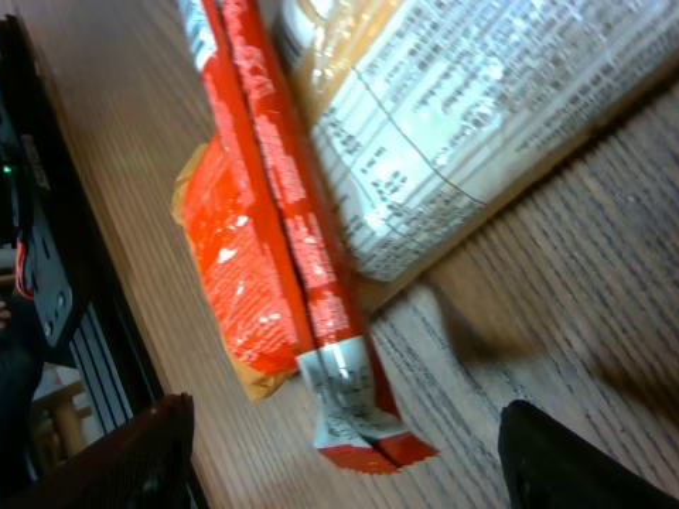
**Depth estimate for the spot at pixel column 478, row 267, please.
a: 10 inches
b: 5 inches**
b: 5 inches

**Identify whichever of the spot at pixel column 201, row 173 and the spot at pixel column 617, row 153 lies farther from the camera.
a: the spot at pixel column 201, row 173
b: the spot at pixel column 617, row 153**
a: the spot at pixel column 201, row 173

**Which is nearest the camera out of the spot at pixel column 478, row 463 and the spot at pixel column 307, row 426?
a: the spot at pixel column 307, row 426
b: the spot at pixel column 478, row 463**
b: the spot at pixel column 478, row 463

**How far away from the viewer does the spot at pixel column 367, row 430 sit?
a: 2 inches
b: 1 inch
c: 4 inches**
c: 4 inches

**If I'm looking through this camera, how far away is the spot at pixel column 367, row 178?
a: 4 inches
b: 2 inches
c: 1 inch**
a: 4 inches

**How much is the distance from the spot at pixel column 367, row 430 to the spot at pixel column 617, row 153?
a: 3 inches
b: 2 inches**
a: 3 inches

